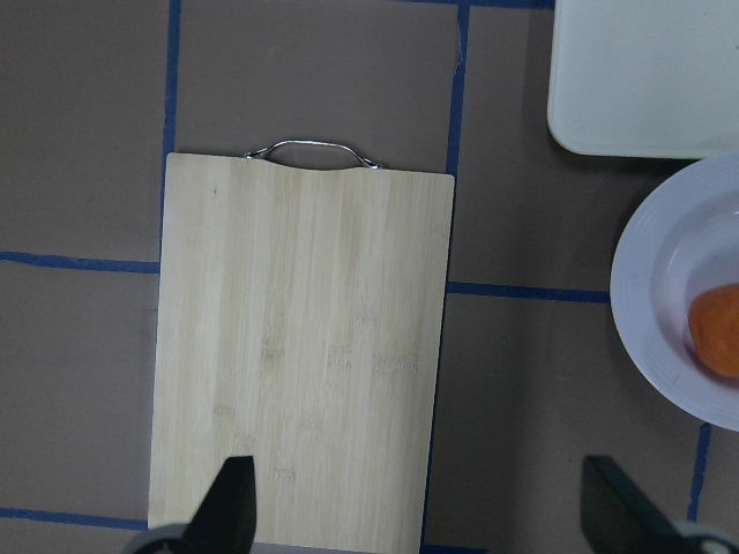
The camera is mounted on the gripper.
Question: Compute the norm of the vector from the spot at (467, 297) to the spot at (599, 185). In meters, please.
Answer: 0.15

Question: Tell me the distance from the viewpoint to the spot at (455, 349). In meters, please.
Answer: 0.47

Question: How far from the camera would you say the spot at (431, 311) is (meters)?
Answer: 0.46

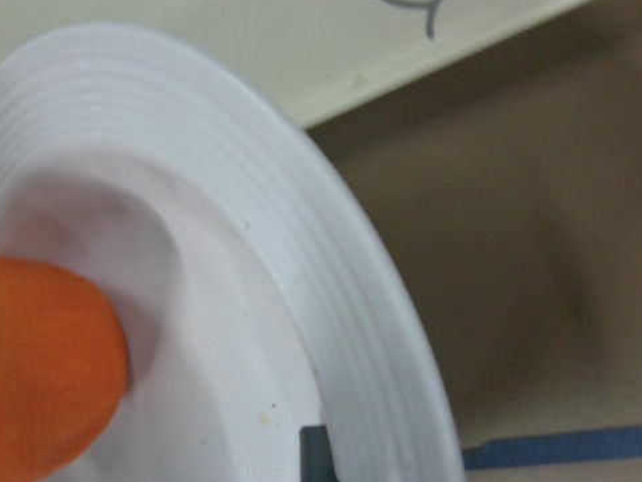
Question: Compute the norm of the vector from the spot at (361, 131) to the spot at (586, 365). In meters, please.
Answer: 0.10

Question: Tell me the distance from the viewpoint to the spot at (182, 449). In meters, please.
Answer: 0.19

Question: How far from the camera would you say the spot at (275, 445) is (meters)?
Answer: 0.17

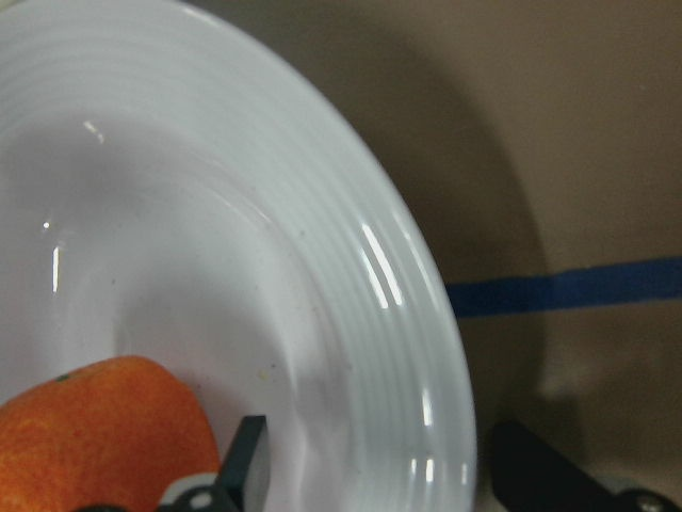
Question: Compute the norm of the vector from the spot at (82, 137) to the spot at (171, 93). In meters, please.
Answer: 0.04

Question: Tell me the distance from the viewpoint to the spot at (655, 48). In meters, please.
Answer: 0.10

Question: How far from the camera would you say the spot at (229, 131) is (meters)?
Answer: 0.13

